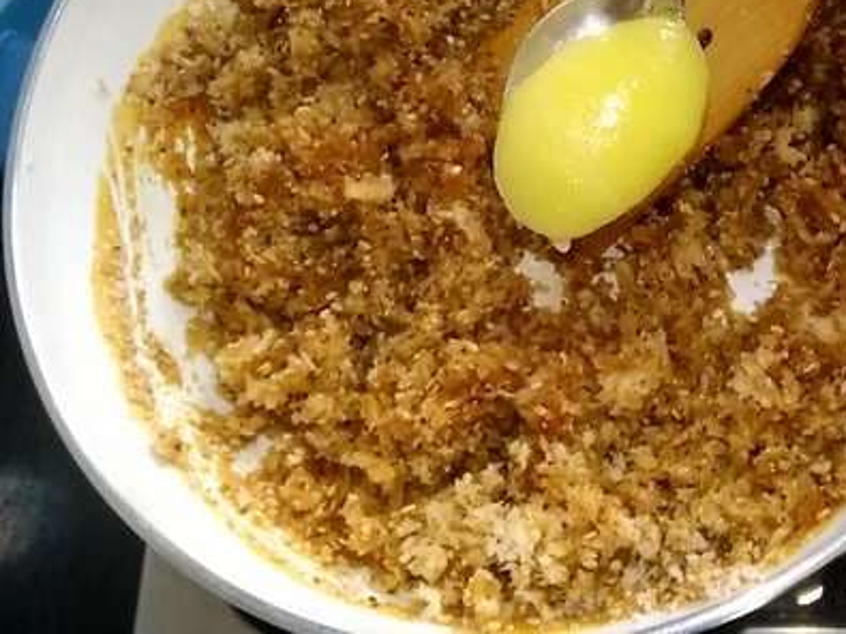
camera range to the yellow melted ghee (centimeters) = 39.6
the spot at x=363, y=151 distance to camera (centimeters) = 43.5
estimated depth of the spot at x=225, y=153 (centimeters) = 44.1
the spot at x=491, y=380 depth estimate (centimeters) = 41.2
